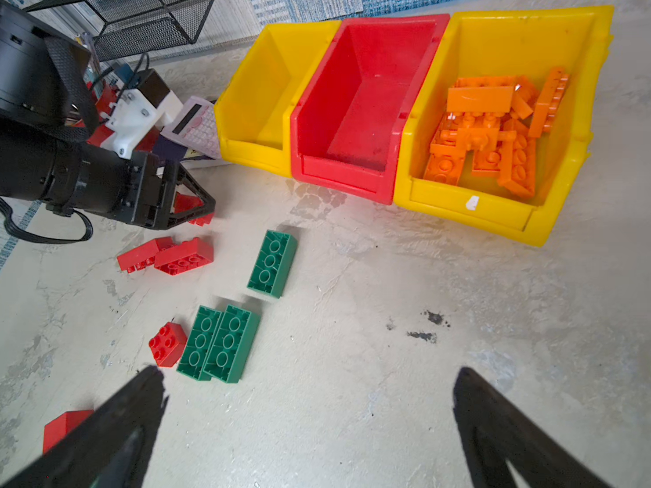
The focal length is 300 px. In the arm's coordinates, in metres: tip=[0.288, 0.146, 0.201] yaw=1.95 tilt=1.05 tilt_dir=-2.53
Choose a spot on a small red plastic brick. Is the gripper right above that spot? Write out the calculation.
Small red plastic brick: at (168, 344)
Spot straight below the gripper: (389, 400)
Gap right in the image ~ -0.227 m
Gap up in the image ~ 0.053 m
Image right, in the arm's axes = (cos(yaw), sin(yaw)) = (cos(1.95), sin(1.95)) = (-0.370, 0.929)
Image up, in the arm's axes = (-sin(yaw), cos(yaw)) = (-0.929, -0.370)
Move = gap right * image right + gap up * image up = -0.227 * (-0.370, 0.929) + 0.053 * (-0.929, -0.370) = (0.035, -0.230) m
Target = tip + move = (0.288, 0.146) + (0.035, -0.230) = (0.323, -0.084) m
Distance to move = sqrt(0.035**2 + (-0.230)**2) = 0.233 m
Lined up (within 0.02 m)? 0.233 >= 0.02, so no
